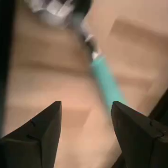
gripper tip distance to the teal-handled utensil at (107, 88) (inches) ... 1.4
